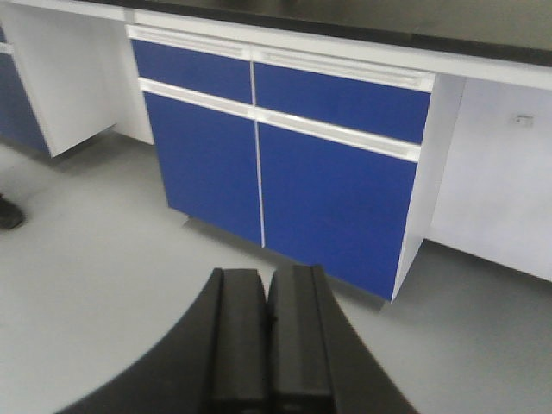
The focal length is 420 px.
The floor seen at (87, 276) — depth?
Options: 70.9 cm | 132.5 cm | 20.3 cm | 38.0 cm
132.5 cm
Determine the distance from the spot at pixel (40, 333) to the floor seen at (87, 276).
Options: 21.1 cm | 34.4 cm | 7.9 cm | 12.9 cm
21.1 cm
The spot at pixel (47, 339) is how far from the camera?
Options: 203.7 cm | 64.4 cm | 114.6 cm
114.6 cm
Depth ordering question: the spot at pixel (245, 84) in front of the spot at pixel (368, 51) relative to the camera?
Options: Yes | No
No
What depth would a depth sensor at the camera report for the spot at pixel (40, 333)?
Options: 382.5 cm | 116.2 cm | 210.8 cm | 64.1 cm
116.2 cm
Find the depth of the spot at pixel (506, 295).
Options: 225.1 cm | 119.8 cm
119.8 cm
